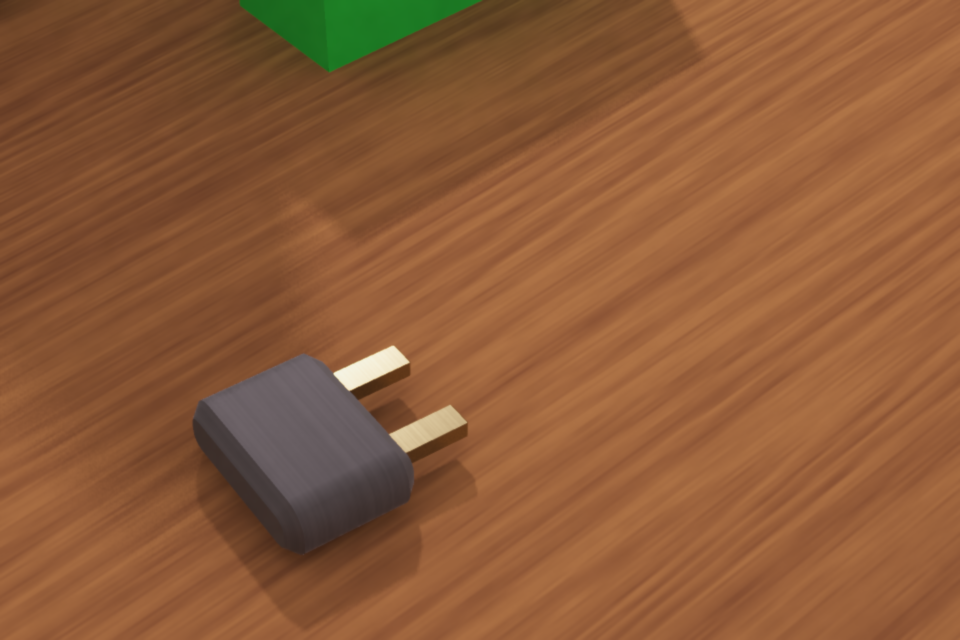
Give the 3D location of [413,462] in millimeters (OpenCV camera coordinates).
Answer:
(-14, 29, 424)

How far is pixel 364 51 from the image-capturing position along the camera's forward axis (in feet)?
1.77

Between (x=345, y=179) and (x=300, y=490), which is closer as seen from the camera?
(x=300, y=490)

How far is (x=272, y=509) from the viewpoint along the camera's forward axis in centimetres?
40.7

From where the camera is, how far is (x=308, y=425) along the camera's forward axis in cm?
42.0

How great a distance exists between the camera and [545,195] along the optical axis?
49.6cm

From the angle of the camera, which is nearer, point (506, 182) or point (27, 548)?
point (27, 548)

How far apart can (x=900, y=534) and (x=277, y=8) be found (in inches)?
8.81

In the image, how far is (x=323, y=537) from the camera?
1.341 ft

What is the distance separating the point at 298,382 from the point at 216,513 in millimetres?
32

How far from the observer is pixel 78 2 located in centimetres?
55.9

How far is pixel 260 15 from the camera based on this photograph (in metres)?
0.55

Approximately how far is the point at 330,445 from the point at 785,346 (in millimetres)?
107

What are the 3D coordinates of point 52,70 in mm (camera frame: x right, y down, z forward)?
(-111, -65, 536)

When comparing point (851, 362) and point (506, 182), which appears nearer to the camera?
point (851, 362)

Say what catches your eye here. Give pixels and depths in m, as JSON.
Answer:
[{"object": "charger", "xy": [317, 446], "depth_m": 0.416}]

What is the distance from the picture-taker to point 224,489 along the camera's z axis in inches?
16.79

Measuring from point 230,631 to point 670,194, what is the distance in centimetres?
16.2
